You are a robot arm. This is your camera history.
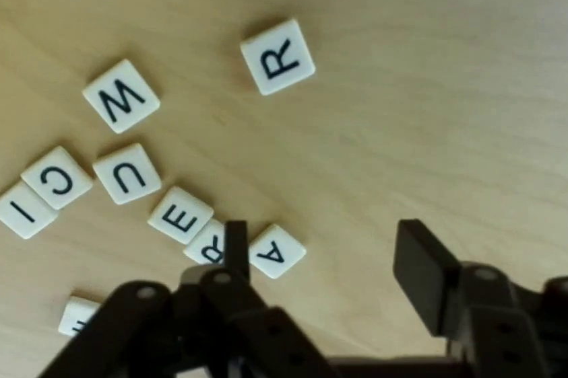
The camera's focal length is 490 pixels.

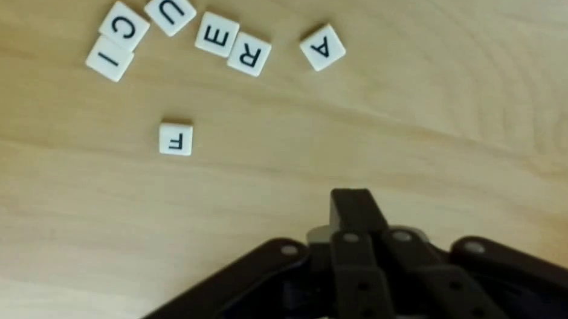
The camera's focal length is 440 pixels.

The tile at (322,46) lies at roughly 23.1 centimeters from the camera.
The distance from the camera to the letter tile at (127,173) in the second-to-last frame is 17.4 centimeters.
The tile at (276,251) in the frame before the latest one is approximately 1.9 centimeters in width.
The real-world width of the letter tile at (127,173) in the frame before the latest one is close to 1.9 centimeters.
